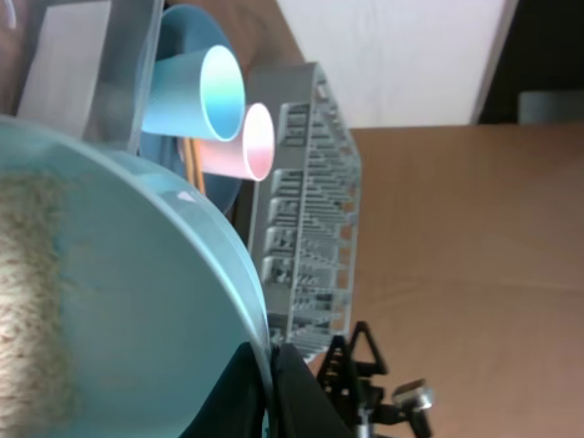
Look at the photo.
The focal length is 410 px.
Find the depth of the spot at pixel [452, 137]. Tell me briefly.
113.1 cm or so.
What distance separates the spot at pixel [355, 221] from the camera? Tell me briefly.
About 101.4 cm from the camera.
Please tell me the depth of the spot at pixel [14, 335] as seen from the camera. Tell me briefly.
Close to 12.7 cm.
